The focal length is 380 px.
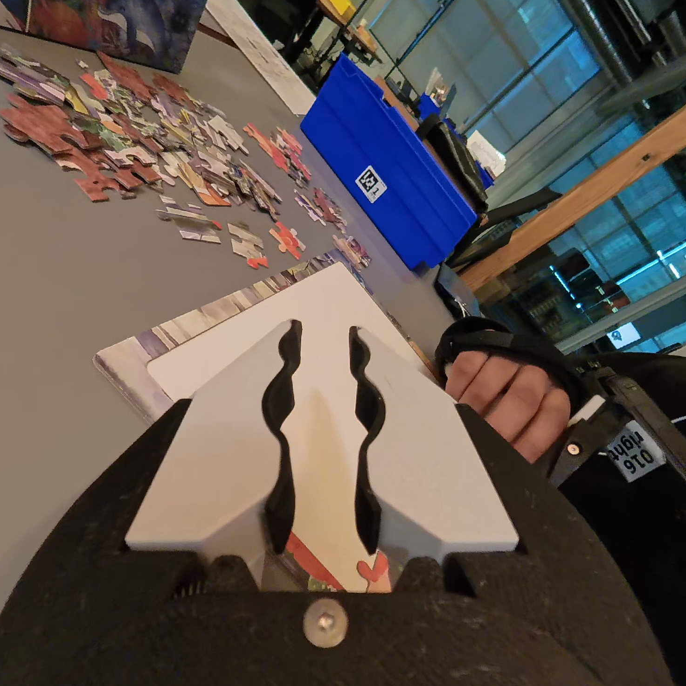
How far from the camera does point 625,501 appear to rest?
290 mm

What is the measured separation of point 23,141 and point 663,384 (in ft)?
1.725

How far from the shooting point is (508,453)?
0.266 ft

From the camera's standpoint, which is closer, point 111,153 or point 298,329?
point 298,329

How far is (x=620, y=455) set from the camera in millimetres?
267

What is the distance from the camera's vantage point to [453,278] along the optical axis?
2.426 feet

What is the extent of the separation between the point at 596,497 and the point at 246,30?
31.95 inches

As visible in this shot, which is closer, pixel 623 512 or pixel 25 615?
pixel 25 615

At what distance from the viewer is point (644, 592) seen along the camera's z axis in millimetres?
246

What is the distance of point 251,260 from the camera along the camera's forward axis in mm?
277

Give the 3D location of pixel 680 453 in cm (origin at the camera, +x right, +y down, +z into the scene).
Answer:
(21.0, 7.1, 23.7)

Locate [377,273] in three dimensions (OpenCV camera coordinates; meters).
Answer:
(0.041, -0.082, 0.467)

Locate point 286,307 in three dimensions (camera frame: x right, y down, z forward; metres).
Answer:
(-0.042, -0.025, 0.277)

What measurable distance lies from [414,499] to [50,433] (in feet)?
0.419

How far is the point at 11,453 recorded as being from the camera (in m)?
0.115

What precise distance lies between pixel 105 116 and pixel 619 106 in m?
5.999

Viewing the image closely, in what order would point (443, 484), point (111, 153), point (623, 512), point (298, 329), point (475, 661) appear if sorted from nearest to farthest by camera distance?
1. point (475, 661)
2. point (443, 484)
3. point (298, 329)
4. point (111, 153)
5. point (623, 512)

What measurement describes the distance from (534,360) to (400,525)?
22.4 centimetres

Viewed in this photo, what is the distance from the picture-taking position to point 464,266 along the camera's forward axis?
2786mm

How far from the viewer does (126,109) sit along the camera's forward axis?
0.261 m

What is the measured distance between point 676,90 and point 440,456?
5.510m

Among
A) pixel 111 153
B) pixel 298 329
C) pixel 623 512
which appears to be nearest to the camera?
pixel 298 329
